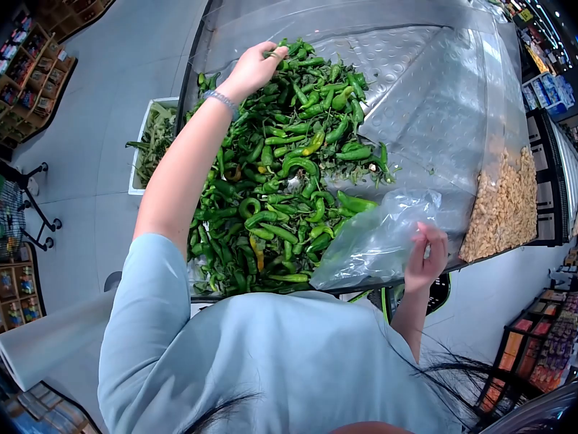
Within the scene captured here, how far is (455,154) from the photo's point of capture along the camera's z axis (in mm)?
407

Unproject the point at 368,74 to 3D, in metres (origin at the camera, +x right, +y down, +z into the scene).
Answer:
(0.152, -0.272, 0.340)

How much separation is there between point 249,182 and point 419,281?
1.083ft

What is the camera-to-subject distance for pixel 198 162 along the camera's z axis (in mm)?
263

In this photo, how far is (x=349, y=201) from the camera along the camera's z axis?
15.52 inches

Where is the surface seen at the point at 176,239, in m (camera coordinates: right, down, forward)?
(-0.140, 0.028, 0.251)

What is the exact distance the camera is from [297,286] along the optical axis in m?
0.42

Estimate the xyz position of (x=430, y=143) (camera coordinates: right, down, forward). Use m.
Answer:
(0.304, -0.159, 0.389)

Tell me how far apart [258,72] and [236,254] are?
1.027 ft

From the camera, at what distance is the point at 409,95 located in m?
0.32

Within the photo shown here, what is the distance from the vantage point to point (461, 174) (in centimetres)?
43.4

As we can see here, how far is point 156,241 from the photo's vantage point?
207 mm

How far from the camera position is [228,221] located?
40.0 cm

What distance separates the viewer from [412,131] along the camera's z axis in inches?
14.66

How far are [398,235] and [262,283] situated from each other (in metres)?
0.27

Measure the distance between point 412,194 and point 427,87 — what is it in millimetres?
221
